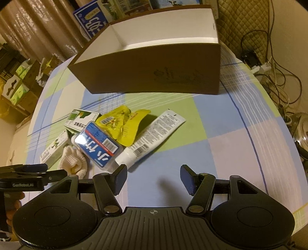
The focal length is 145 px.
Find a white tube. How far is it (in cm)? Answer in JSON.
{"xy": [154, 140], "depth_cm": 24.6}
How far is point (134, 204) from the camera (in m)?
0.214
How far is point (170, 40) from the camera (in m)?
0.394
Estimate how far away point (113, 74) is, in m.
0.284
